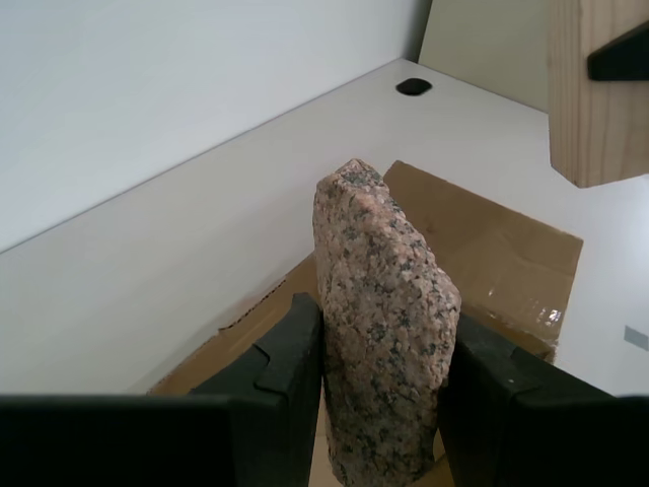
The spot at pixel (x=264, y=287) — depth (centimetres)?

Approx. 44.2 cm

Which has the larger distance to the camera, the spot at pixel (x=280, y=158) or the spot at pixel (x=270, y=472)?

The spot at pixel (x=280, y=158)

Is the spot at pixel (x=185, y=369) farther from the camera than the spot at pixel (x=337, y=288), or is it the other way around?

The spot at pixel (x=185, y=369)

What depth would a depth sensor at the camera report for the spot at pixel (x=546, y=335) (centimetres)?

Approx. 29.2 cm

